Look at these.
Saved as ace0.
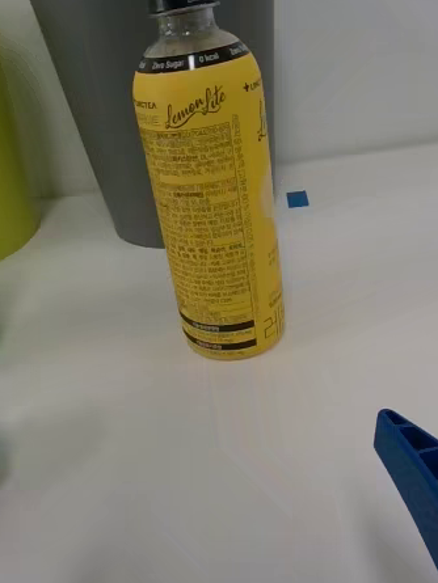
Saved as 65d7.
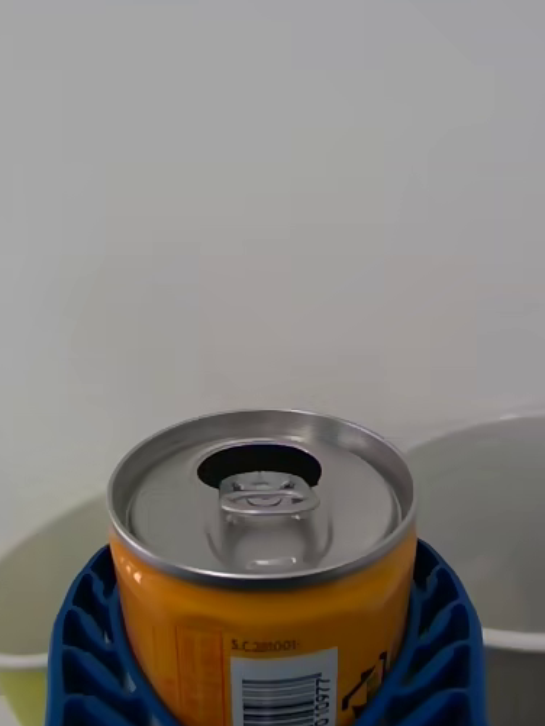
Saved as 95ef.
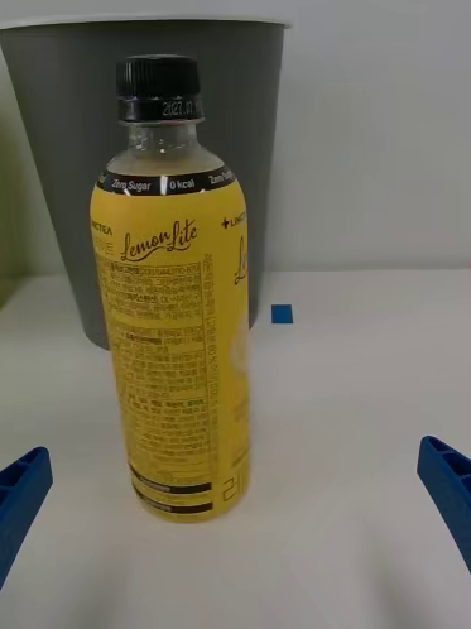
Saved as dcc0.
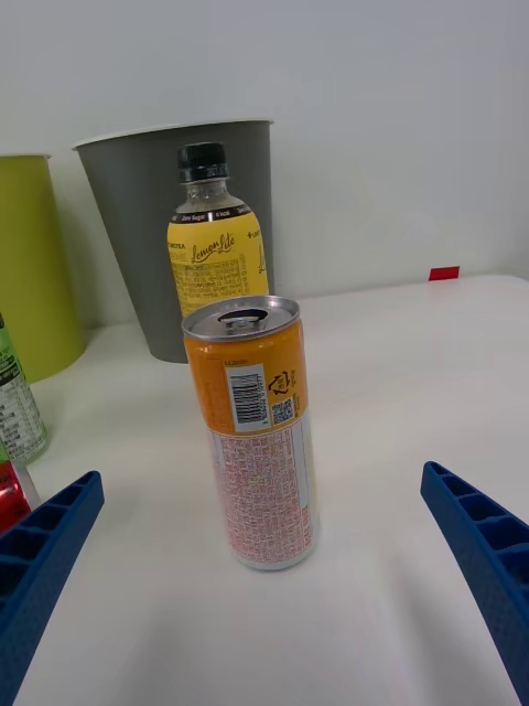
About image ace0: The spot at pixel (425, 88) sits 21.7 inches from the camera.
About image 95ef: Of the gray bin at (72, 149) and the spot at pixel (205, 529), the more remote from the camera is the gray bin at (72, 149).
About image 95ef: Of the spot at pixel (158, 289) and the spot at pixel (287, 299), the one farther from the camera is the spot at pixel (287, 299).
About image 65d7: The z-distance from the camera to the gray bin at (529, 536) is 14.6 inches.
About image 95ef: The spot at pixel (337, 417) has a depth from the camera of 12.6 inches.
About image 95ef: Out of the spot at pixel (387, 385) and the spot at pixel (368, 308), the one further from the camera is the spot at pixel (368, 308).
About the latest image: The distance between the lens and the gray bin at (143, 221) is 16.0 inches.
